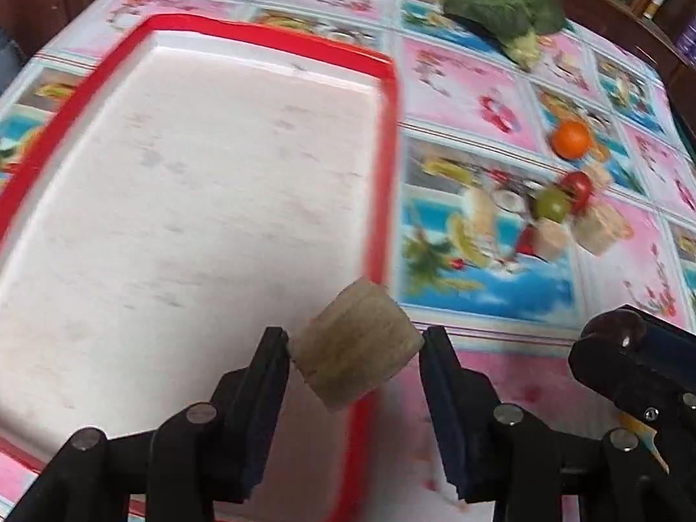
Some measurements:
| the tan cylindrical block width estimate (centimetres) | 3 |
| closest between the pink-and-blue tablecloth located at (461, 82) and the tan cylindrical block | tan cylindrical block |
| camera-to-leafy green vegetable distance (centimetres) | 35 |
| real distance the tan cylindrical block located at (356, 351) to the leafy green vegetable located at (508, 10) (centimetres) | 40 |
